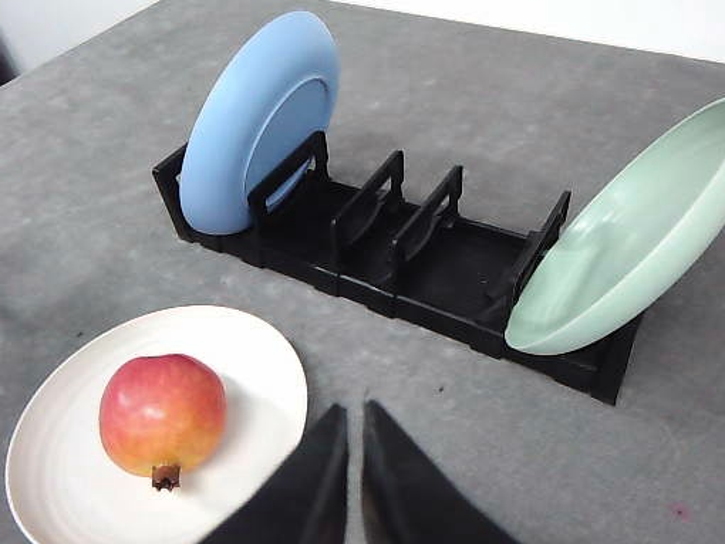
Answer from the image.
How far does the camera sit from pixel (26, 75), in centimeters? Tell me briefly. Its depth is about 88.9 cm.
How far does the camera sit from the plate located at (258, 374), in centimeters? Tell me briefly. Its depth is about 47.0 cm.
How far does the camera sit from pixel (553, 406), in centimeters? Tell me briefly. Its depth is about 43.3 cm.
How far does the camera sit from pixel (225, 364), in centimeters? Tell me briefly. Its depth is about 48.2 cm.
